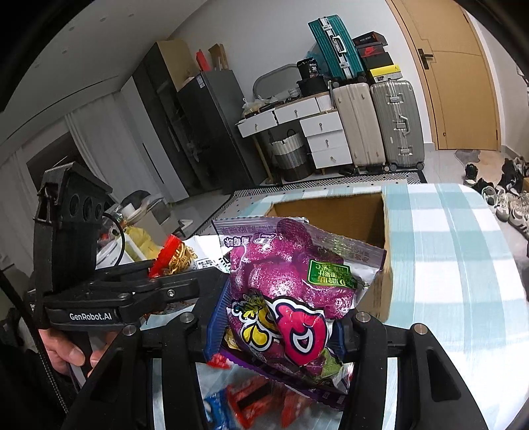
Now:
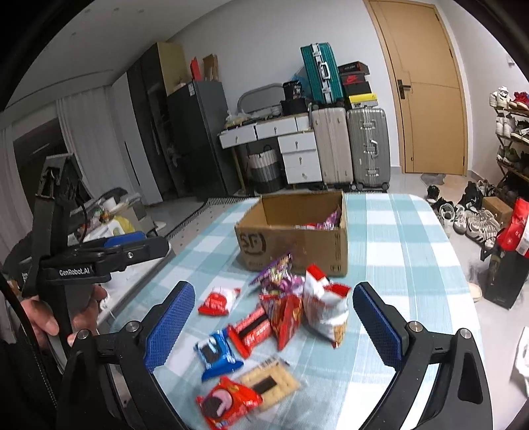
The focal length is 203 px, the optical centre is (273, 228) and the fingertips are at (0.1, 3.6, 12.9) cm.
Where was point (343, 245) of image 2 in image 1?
[385, 291]
